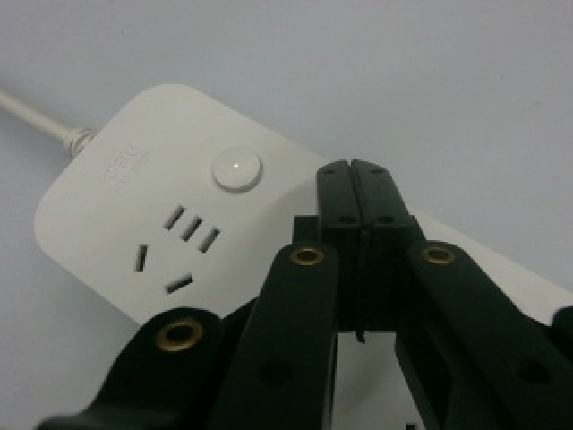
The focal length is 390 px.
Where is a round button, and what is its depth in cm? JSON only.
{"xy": [239, 167], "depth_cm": 11.7}
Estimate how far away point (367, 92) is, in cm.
16.5
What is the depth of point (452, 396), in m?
0.060
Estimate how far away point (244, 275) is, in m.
0.107
